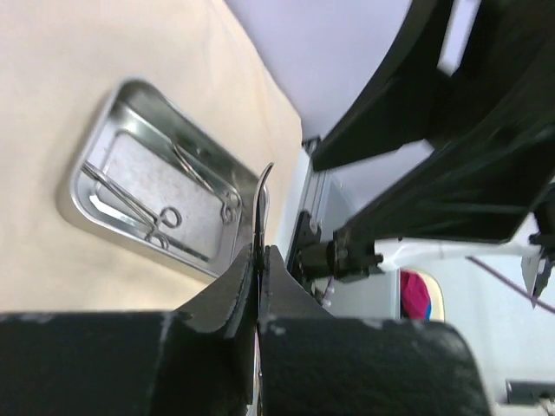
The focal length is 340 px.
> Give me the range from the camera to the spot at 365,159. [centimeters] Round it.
22 cm
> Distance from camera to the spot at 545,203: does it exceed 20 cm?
yes
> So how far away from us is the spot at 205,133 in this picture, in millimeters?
397 mm
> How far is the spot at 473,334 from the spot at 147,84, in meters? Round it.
2.40 m
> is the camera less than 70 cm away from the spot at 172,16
yes
